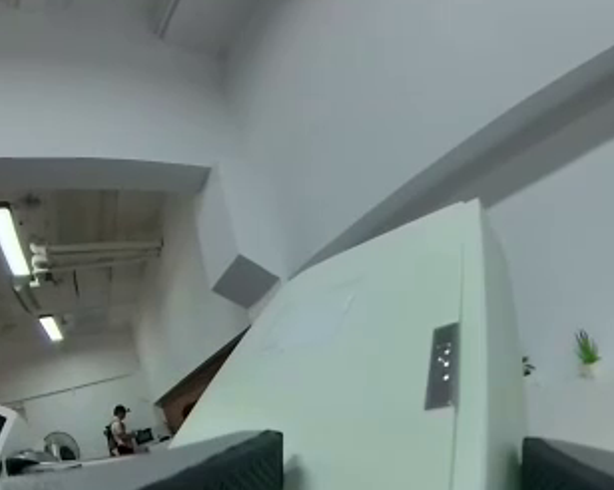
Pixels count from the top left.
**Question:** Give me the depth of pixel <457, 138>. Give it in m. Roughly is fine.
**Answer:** 0.8

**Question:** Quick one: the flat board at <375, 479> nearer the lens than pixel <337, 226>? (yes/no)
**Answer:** Yes.

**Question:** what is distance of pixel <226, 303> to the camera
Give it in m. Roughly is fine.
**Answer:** 2.1

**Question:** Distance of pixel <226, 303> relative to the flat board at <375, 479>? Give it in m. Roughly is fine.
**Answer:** 2.1

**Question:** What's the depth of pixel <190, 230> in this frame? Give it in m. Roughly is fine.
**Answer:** 2.6

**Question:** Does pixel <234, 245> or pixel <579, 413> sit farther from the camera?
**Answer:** pixel <234, 245>

